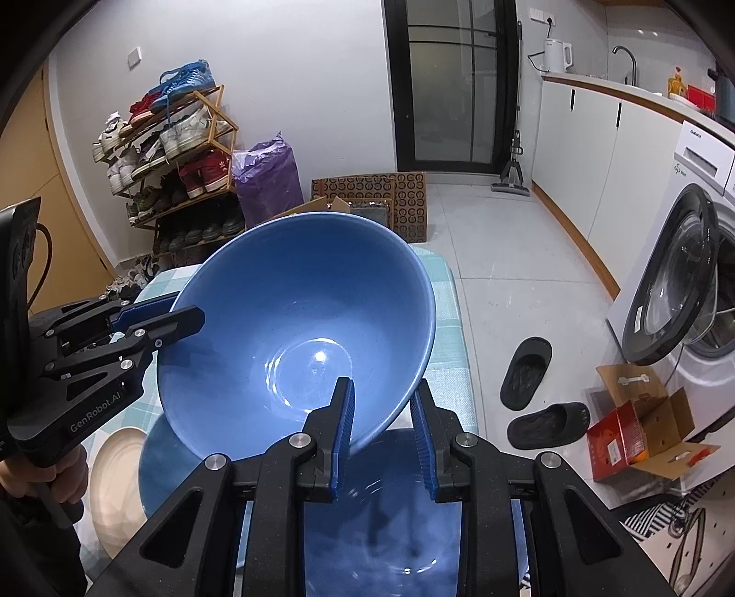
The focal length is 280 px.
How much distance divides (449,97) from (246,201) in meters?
1.349

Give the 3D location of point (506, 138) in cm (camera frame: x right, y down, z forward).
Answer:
(80.7, -114.5, 140.1)

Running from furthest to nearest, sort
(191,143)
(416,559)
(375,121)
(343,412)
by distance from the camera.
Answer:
(375,121) → (191,143) → (416,559) → (343,412)

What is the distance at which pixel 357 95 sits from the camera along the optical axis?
83.8cm

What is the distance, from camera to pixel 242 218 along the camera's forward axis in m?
1.034

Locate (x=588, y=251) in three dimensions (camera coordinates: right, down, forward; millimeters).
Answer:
(1022, -329, 1084)

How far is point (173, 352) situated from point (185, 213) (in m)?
1.357

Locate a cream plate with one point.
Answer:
(116, 482)

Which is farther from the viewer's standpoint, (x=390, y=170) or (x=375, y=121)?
(x=390, y=170)

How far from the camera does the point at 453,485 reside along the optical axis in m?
0.064

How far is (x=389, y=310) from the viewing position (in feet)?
0.596

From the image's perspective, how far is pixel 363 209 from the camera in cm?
106.9

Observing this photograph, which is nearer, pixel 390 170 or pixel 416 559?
pixel 416 559

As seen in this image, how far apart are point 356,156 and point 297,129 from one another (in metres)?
0.282

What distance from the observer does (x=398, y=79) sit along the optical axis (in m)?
1.210

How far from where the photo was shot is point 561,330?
34.29 inches

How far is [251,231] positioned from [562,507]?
0.735 feet

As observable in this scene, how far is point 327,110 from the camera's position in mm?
885
